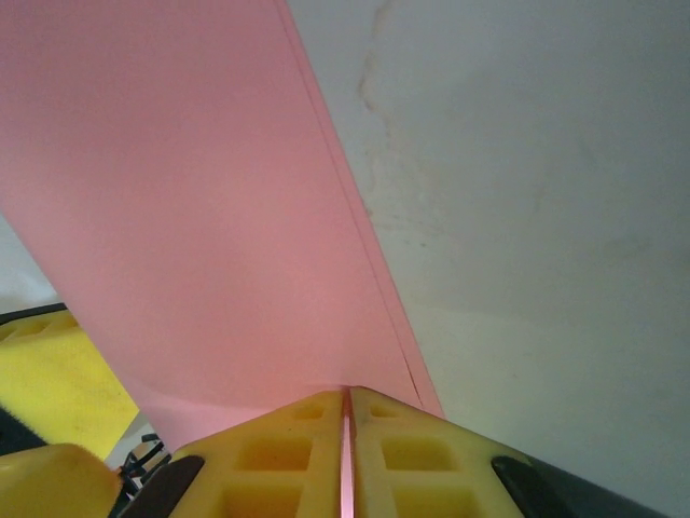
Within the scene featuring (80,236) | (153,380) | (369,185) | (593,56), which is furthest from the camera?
(153,380)

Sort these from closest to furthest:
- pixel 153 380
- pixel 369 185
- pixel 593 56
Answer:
pixel 593 56 → pixel 369 185 → pixel 153 380

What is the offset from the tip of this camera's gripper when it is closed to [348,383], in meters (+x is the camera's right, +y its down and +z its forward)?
(0.000, -0.009, -0.009)

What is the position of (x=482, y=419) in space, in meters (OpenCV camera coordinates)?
(0.022, 0.025, 0.065)

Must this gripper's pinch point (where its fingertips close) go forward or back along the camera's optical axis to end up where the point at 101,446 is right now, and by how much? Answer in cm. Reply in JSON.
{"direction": "forward", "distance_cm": 4.6}

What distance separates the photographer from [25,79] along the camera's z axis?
0.232 feet

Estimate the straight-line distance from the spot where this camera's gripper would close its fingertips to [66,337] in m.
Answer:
0.086

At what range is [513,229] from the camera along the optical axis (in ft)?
0.140

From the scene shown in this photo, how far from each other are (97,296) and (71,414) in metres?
0.064

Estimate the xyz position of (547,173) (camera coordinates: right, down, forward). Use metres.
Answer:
(0.018, -0.008, 0.037)

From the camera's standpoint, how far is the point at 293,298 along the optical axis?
0.076 meters

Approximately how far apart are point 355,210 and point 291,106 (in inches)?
0.63

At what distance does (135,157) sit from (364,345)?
51 mm

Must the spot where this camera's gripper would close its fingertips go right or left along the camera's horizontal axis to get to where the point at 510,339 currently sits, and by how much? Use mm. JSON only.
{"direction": "right", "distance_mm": 19}

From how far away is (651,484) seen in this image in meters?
0.049

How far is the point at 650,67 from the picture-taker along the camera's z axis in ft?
0.093

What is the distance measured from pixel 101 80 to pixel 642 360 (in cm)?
8.0

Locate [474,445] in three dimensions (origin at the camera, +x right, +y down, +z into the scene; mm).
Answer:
(21, 30, 67)

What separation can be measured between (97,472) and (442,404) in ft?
0.222

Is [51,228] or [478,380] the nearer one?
[478,380]

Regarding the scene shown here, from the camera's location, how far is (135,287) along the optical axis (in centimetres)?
9.0

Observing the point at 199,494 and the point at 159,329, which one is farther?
the point at 159,329

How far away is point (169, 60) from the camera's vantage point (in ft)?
0.195

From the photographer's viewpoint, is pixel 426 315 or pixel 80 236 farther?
pixel 80 236

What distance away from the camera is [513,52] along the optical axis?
0.034m

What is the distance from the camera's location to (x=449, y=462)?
67 millimetres
